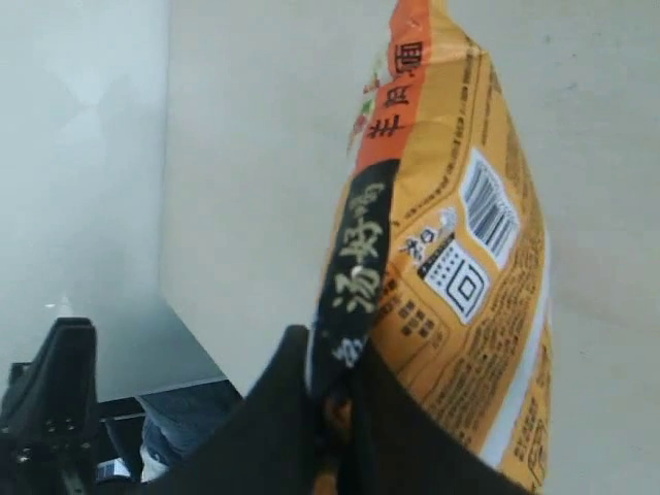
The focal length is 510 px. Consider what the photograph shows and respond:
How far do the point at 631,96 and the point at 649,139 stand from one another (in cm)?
2.1

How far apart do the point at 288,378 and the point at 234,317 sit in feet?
1.72

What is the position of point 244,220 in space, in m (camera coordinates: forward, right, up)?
(0.573, -0.094, 0.006)

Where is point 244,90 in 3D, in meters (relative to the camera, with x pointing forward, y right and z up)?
(0.568, -0.093, 0.151)

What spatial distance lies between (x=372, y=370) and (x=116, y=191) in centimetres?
83.1

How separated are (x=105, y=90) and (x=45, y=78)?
8.1 cm

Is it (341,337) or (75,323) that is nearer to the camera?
(341,337)

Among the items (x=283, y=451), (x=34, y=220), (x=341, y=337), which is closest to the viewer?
(x=283, y=451)

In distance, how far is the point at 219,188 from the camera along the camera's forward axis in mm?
641

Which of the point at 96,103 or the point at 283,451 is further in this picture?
the point at 96,103

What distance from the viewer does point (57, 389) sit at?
1.099ft

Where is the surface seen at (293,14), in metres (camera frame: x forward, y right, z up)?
(0.472, -0.032, 0.194)

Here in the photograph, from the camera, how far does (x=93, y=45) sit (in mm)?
767

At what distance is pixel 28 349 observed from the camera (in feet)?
2.68

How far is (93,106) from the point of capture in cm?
79.0

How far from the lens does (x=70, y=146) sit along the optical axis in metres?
0.79

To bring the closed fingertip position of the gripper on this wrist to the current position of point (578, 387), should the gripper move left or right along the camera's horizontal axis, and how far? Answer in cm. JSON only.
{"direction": "right", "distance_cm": 11.9}

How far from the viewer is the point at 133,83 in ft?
2.66

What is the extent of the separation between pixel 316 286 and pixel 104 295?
1.836ft

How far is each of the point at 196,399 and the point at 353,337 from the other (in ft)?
4.42

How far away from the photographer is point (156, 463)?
1.44 metres

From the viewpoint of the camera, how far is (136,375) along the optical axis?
91.1 cm

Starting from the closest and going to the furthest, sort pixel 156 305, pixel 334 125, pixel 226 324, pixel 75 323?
pixel 75 323, pixel 334 125, pixel 226 324, pixel 156 305

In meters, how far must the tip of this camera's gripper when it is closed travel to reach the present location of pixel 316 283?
0.33

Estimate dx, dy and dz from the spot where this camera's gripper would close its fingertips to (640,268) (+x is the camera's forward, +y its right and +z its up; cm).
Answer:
(10.1, 13.5, 1.3)

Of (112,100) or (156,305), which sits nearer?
(112,100)

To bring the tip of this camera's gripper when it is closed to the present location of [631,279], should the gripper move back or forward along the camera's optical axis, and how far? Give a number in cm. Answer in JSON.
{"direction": "forward", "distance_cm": 10.4}
